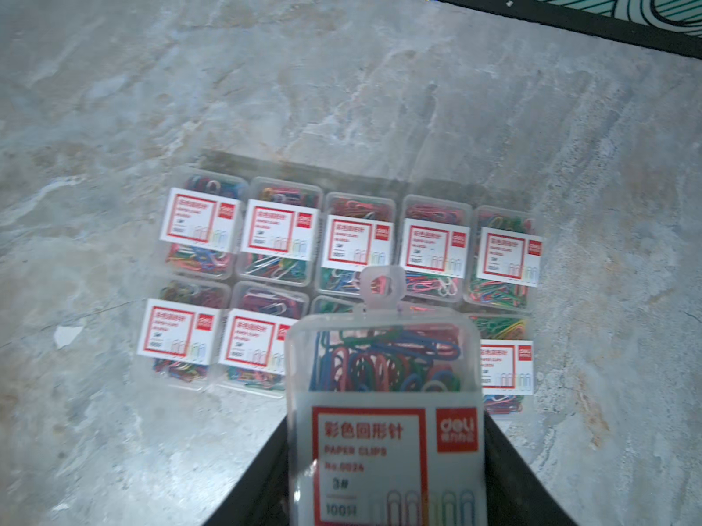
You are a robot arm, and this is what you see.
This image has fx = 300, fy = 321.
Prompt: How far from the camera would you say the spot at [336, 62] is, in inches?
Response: 9.9 in

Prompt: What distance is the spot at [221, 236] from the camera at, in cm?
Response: 21.8 cm

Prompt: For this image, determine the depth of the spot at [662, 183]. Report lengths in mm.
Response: 228 mm

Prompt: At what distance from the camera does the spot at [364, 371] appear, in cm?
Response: 7.4 cm

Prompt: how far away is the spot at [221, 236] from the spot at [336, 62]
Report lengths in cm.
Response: 16.4 cm

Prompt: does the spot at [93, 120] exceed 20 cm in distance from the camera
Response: Yes

